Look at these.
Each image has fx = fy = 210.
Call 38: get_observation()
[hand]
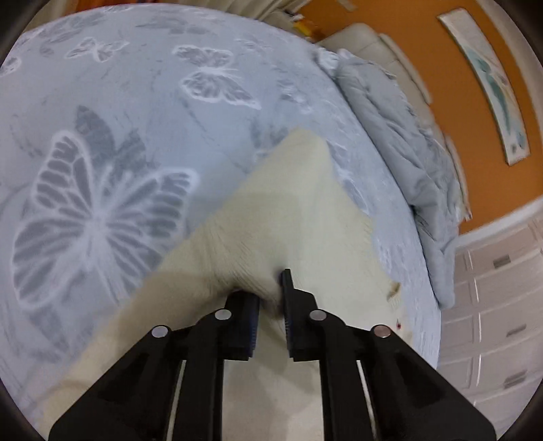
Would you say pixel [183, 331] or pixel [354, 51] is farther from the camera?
pixel [354, 51]
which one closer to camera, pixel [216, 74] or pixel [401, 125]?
pixel [216, 74]
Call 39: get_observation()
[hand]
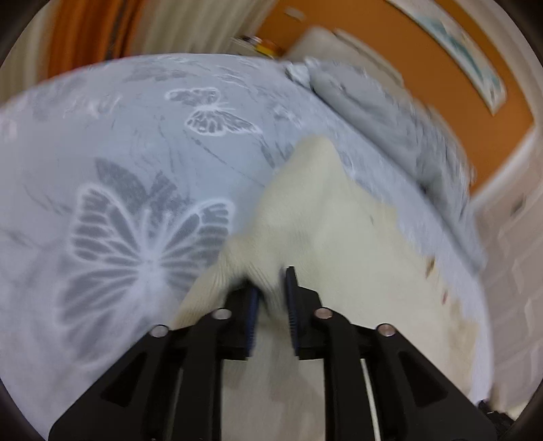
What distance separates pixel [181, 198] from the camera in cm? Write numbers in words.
fourteen centimetres
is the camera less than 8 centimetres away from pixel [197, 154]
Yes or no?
no
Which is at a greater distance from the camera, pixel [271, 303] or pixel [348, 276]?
pixel [348, 276]
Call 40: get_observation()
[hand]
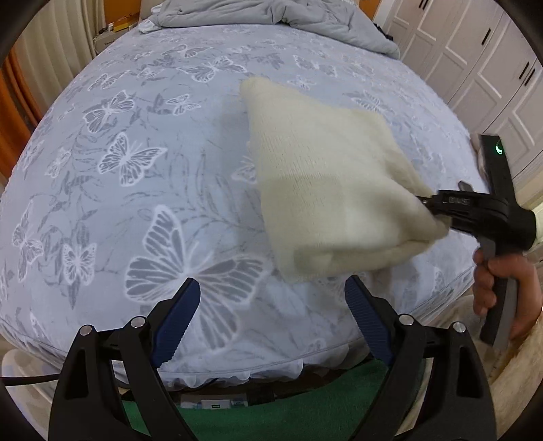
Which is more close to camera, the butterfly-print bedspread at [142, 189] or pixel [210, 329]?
pixel [210, 329]
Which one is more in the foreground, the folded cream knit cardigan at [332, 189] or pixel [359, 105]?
the folded cream knit cardigan at [332, 189]
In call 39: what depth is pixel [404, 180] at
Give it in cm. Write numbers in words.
sixty-four centimetres
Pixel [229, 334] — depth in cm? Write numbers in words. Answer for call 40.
eighteen centimetres
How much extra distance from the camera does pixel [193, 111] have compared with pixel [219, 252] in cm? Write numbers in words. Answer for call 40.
nine centimetres
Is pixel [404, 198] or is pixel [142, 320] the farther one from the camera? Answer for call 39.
pixel [404, 198]
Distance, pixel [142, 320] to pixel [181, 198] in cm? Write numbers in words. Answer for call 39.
eight centimetres
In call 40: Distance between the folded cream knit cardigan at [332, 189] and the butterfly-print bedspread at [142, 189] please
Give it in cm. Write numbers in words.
twenty-two centimetres
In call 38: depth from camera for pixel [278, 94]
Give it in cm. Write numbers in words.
twenty-seven centimetres
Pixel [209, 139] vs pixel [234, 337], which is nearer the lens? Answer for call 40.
pixel [234, 337]
